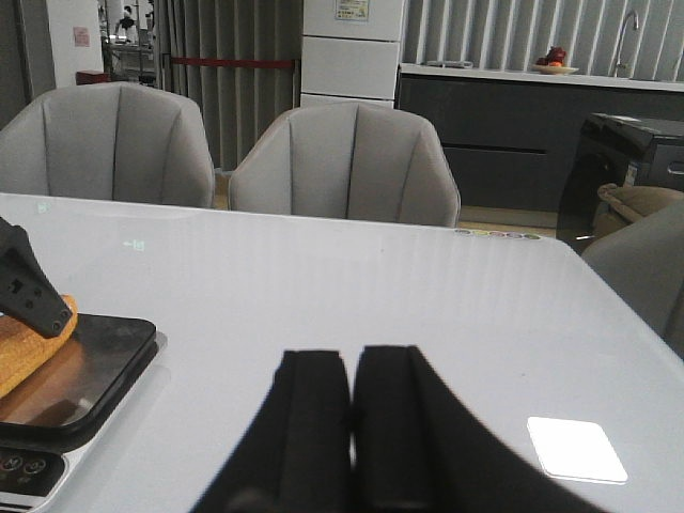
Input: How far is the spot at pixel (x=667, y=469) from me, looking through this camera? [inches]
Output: The spot at pixel (x=667, y=469) appears at a camera distance of 15.5 inches.
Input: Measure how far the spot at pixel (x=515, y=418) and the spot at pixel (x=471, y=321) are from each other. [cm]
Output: The estimated distance from the spot at pixel (x=471, y=321) to the spot at pixel (x=515, y=418) is 16.5 centimeters.
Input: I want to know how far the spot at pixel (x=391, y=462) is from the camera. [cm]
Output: In this image, the depth of the spot at pixel (x=391, y=462) is roughly 8.2 centimeters.
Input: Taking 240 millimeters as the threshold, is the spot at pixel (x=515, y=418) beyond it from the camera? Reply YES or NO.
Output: YES
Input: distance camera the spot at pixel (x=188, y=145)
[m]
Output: The spot at pixel (x=188, y=145) has a depth from the camera of 1.118 meters.
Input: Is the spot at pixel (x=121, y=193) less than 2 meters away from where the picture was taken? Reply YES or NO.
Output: YES
